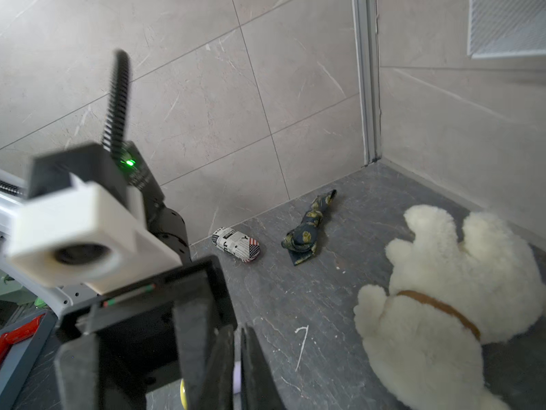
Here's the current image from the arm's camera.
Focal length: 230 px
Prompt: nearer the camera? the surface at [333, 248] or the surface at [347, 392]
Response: The surface at [347, 392].

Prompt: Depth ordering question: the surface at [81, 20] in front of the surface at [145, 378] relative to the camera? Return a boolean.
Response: False

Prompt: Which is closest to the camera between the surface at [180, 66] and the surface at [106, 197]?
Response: The surface at [106, 197].

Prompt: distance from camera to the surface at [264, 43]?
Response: 0.56 metres.

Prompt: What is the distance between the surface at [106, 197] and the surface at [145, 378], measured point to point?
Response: 0.12 metres.

